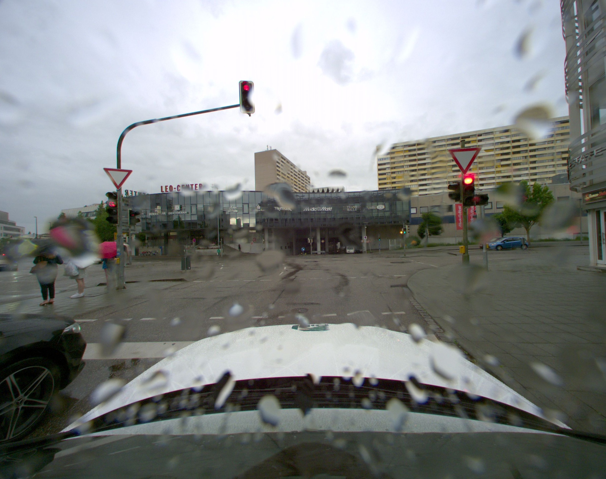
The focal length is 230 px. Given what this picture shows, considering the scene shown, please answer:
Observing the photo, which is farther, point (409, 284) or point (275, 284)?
point (275, 284)

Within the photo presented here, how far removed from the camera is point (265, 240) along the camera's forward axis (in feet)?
156

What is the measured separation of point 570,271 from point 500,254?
12.1 metres

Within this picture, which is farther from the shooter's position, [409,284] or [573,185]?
[573,185]

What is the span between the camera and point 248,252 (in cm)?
4839

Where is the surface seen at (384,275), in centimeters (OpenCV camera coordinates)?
(326, 156, 963)

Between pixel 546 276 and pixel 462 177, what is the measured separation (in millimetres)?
5272

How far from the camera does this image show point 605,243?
857 cm

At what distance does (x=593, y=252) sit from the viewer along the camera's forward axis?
906 centimetres

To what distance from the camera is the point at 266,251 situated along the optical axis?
4742cm

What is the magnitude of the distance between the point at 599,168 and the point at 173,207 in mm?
49364

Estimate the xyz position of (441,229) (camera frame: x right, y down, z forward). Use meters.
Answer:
(26.66, -1.78, 44.89)

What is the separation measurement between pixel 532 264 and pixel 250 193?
4049cm

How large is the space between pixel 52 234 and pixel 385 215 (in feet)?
309

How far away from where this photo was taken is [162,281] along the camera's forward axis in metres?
9.55

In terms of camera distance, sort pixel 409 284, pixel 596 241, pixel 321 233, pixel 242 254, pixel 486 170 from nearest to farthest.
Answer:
pixel 486 170
pixel 409 284
pixel 596 241
pixel 242 254
pixel 321 233

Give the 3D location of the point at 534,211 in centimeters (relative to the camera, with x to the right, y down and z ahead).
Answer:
(3100, -361, 3095)

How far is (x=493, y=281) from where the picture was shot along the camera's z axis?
724cm

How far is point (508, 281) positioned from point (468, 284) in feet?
5.88

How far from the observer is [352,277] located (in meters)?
9.41

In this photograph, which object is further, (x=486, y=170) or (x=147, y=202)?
(x=147, y=202)

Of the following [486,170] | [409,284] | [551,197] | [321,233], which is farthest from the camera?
[321,233]

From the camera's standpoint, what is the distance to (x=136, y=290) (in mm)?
7565
